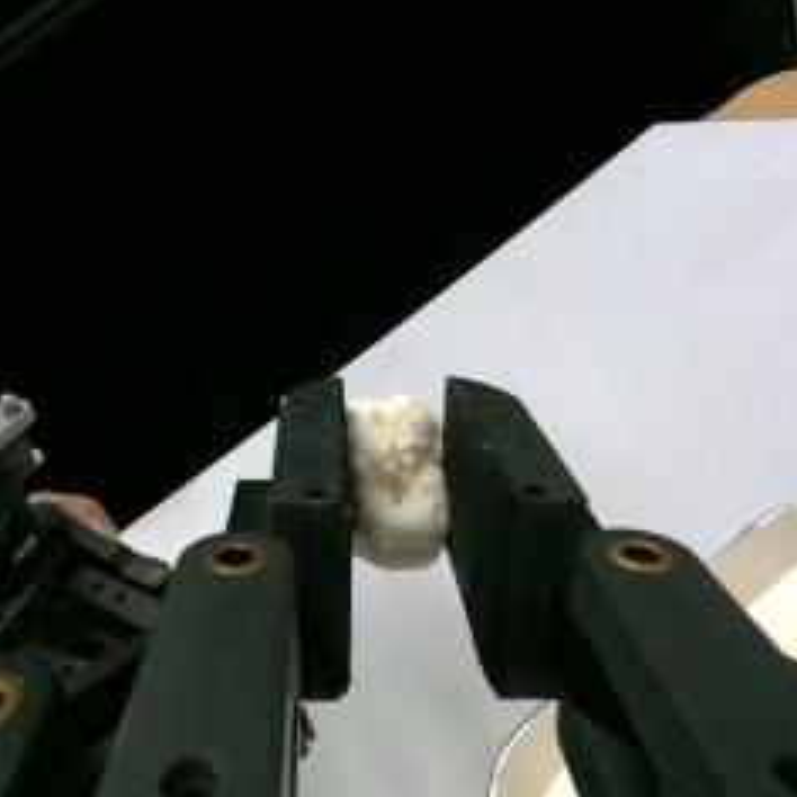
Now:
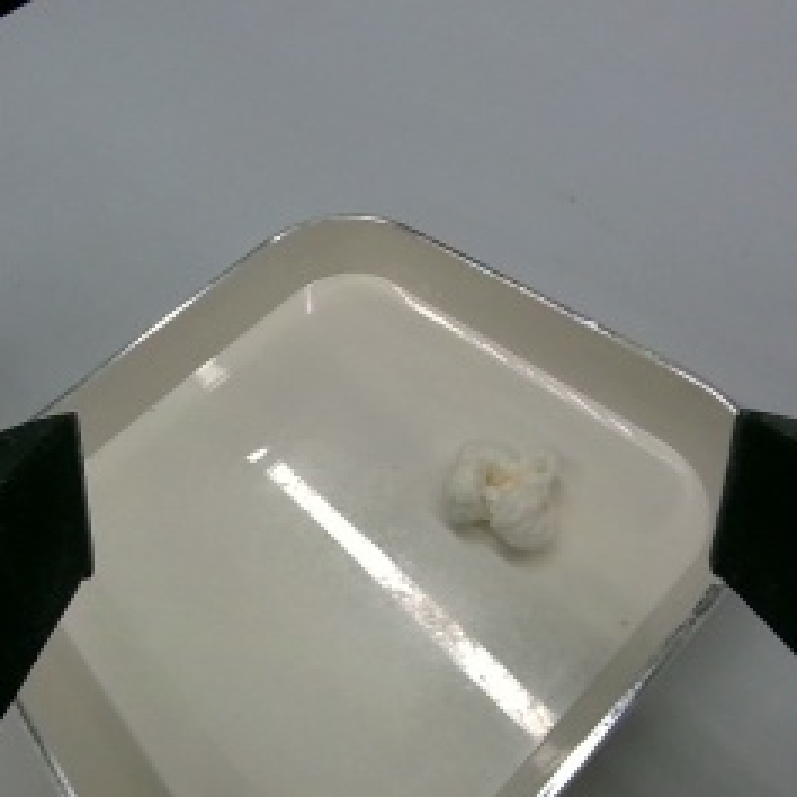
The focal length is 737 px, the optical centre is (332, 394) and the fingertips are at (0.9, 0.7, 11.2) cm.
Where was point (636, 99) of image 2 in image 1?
out of view
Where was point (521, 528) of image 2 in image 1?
out of view
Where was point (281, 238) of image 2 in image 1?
[769, 519]
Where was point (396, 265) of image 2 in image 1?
out of view
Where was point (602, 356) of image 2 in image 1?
out of view
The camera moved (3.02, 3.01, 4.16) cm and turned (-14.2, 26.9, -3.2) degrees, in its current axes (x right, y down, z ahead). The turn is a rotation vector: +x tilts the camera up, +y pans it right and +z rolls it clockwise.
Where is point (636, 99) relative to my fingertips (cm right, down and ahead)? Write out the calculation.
Match in image 1: out of view, so can't triangulate
Depth by eye ≈ 25.4 cm
Right of the camera = (x − centre x) × depth / focal length = (636 − 332) × 25.4 / 737 = 10.5 cm
Down from the camera = (y − centre y) × depth / focal length = (99 − 394) × 25.4 / 737 = -10.2 cm
From the fingertips = (right, down, depth) − fingertips = (10.5, -10.2, 25.4) − (0.9, 0.7, 11.2) = (9.6, -10.9, 14.2) cm
Between the fingers? no
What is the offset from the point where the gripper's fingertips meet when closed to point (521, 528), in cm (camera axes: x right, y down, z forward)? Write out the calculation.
Match in image 1: out of view, so can't triangulate
Depth by eye ≈ 15.6 cm
Right of the camera = (x − centre x) × depth / focal length = (521 − 332) × 15.6 / 737 = 4.0 cm
Down from the camera = (y − centre y) × depth / focal length = (528 − 394) × 15.6 / 737 = 2.8 cm
From the fingertips = (right, down, depth) − fingertips = (4.0, 2.8, 15.6) − (0.9, 0.7, 11.2) = (3.1, 2.1, 4.4) cm
Between the fingers? no
